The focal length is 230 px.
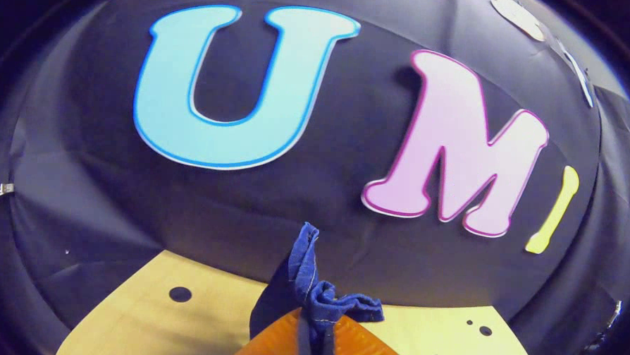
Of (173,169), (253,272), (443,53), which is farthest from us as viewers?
(253,272)

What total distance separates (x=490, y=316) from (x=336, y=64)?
0.94m

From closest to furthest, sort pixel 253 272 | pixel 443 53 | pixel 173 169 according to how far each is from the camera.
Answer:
pixel 443 53 → pixel 173 169 → pixel 253 272

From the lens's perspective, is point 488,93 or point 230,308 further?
point 230,308

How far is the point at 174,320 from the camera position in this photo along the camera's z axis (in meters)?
0.31

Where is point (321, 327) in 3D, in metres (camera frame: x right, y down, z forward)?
(0.003, 0.091, 0.096)

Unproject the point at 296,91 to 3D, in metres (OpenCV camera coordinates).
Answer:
(-0.026, -0.136, 0.292)

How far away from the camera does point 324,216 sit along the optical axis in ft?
1.26

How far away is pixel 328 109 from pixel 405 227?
266mm

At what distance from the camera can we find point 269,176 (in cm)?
36.1

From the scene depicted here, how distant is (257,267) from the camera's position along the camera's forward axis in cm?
47.3

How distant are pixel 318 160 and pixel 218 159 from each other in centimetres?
15.5

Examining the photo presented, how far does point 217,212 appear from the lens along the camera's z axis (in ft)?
1.34

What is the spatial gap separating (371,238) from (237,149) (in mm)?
291

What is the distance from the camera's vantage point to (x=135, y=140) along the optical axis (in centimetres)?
33.9

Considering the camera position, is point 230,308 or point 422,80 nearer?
point 422,80

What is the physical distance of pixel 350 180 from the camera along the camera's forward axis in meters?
0.35

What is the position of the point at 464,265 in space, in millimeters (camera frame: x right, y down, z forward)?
(358, 223, 410)

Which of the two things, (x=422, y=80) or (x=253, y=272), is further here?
(x=253, y=272)

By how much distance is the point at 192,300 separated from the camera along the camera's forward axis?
38.7 cm

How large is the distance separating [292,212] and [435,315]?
565 mm

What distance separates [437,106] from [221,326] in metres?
0.61

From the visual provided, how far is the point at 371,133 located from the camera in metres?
0.32
